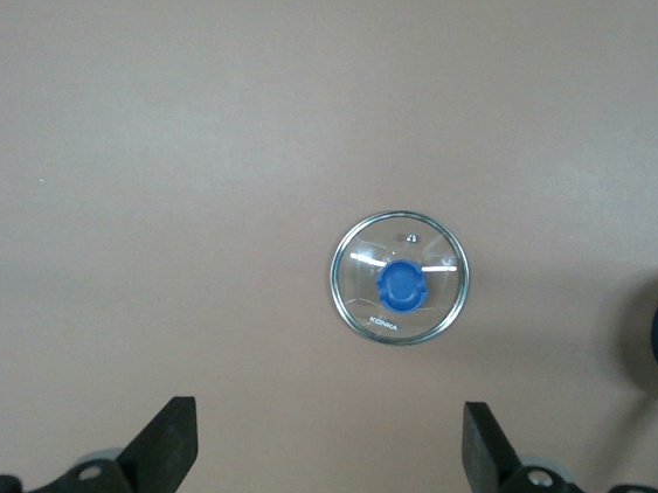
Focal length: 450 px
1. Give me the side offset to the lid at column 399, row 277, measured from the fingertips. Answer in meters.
right 0.055 m
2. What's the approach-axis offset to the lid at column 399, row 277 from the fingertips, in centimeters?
35.4 cm
